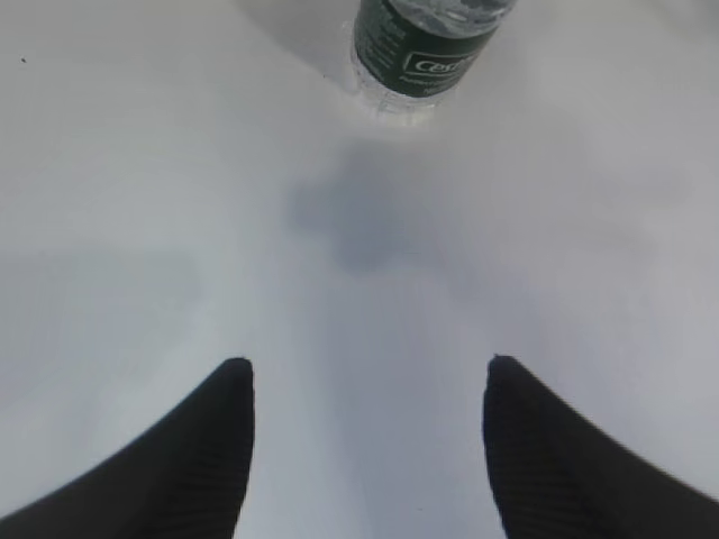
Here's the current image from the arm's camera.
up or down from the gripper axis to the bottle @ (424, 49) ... Up
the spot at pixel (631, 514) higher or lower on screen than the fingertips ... Lower
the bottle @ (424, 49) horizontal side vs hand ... Right
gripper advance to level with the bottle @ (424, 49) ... 0.107 meters
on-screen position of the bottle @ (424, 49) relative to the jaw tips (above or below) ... Above
